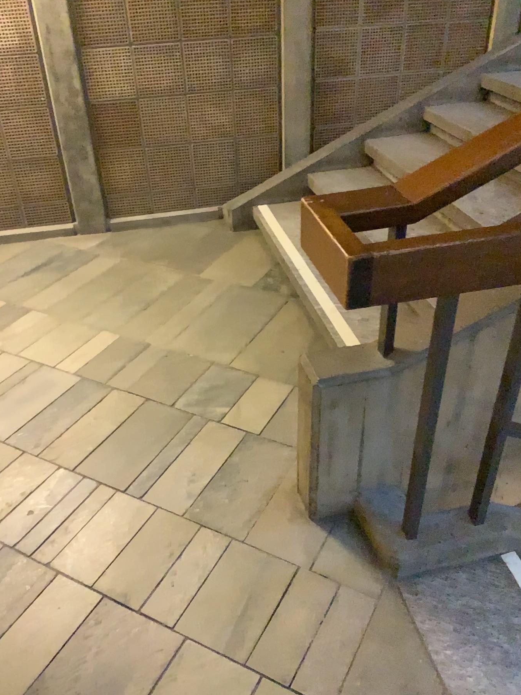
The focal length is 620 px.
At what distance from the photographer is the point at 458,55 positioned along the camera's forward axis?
137 inches

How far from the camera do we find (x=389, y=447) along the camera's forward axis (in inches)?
66.6

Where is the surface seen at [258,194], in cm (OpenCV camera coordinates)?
(-1, -88, 354)

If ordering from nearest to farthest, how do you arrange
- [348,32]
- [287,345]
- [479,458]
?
1. [479,458]
2. [287,345]
3. [348,32]

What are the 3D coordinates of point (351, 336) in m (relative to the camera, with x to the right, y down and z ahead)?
(0.32, -0.04, 2.20)

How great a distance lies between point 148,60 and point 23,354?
5.39 feet

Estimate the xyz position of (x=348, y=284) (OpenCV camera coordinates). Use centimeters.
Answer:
(17, -12, 117)

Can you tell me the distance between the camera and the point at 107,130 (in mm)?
3264

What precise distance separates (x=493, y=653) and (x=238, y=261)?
7.19ft

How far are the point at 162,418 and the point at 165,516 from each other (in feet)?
1.47

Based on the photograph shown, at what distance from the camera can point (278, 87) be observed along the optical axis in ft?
11.0

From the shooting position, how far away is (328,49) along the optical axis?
329 centimetres

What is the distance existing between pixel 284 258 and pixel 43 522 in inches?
65.1

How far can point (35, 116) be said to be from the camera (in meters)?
3.15

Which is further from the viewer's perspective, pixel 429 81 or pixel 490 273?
pixel 429 81

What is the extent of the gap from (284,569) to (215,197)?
245 centimetres

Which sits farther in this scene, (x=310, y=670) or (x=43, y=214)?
(x=43, y=214)

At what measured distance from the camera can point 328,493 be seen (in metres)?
1.73

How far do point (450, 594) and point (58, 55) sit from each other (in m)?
2.92

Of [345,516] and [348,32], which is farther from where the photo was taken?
[348,32]

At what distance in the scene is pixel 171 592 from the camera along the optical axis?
161 cm

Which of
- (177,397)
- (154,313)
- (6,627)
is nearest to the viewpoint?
(6,627)

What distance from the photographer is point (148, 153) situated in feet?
11.1
